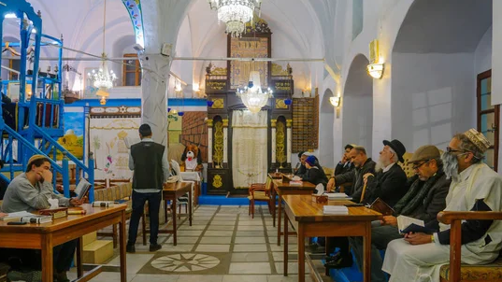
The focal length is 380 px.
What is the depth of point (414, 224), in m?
2.549
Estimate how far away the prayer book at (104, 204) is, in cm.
347.0
